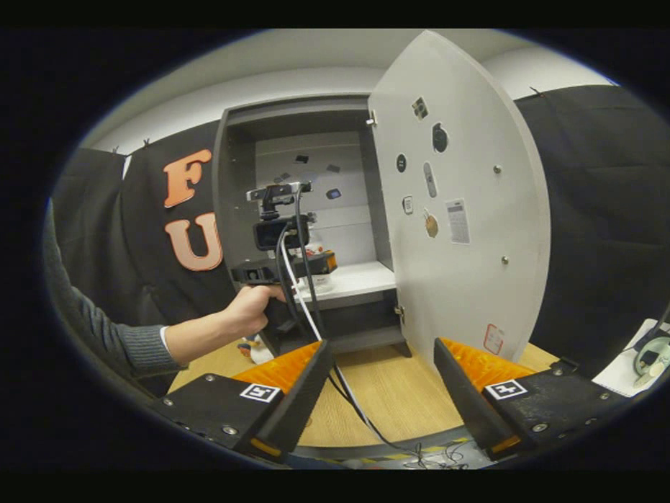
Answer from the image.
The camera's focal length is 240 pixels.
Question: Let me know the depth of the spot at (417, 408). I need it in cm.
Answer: 40 cm

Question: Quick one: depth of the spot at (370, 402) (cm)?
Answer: 47 cm

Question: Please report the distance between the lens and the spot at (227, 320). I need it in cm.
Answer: 29 cm

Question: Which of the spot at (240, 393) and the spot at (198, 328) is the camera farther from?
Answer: The spot at (198, 328)

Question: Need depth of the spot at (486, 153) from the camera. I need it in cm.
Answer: 17 cm

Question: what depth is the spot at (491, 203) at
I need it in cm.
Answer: 19 cm

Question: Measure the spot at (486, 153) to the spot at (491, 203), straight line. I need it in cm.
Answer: 6 cm

